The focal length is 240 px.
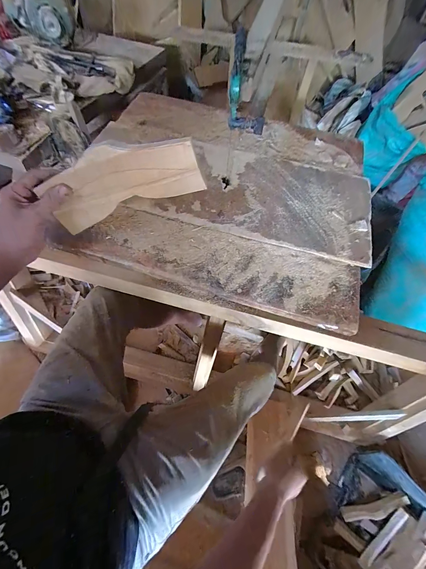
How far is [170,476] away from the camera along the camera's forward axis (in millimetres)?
440

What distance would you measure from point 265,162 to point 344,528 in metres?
1.215

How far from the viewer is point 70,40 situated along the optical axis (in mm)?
984

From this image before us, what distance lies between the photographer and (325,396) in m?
1.027

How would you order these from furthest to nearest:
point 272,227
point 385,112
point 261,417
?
point 385,112, point 261,417, point 272,227

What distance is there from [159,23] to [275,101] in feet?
2.696

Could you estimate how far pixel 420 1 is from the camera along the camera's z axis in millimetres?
1331

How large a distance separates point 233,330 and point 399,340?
635 millimetres

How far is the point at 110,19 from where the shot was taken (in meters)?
1.038

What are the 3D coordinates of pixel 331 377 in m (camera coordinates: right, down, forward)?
(0.493, 0.387, 1.018)

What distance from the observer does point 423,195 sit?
0.997m

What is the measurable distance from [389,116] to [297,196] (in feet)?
3.871

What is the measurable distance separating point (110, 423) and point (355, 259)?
22.05 inches

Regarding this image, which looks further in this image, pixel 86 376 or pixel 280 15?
pixel 280 15

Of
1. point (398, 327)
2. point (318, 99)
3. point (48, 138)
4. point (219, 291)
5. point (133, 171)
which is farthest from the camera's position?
point (318, 99)

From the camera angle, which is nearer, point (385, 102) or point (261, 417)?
point (261, 417)

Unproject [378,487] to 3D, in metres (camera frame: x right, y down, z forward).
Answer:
(0.626, 0.766, 0.922)

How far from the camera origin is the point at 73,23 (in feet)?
3.192

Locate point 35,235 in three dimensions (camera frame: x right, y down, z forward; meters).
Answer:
(-0.272, -0.075, 0.374)

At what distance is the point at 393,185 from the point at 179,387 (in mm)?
1549

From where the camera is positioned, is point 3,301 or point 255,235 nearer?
point 255,235

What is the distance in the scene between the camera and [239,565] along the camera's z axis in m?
0.349

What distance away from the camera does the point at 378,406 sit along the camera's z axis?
0.878 m
